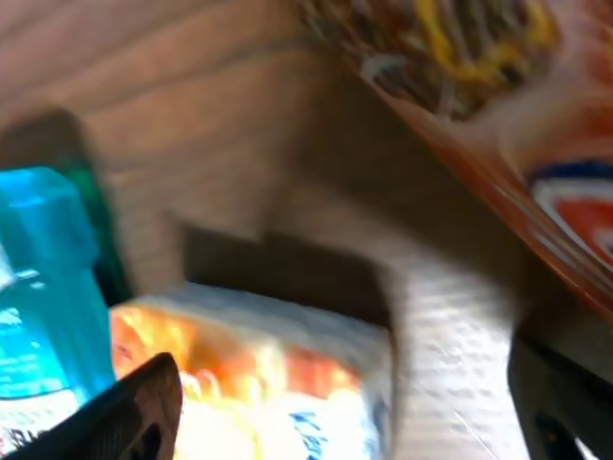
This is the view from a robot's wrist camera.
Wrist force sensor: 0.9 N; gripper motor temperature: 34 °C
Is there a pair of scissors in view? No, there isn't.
What distance is the bottle near (3, 296) from the camera at? Reply in plain English. From where the picture was taken, the bottle near (3, 296) is about 13.1 cm away.
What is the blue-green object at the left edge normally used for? It looks like a bottle, which is normally used for holding liquid.
Give an estimate of the distance between the bottle near (3, 296) and the orange packet near (261, 370). Reply in plain English. A string stretched from the bottle near (3, 296) to the orange packet near (261, 370) would measure 8.9 cm.
If I'm looking through this camera, how far away is the orange packet near (261, 370)? Reply in plain English. The estimated depth of the orange packet near (261, 370) from the camera is 9.6 cm.
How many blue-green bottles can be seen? There is one blue-green bottle.
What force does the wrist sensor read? 0.9 N
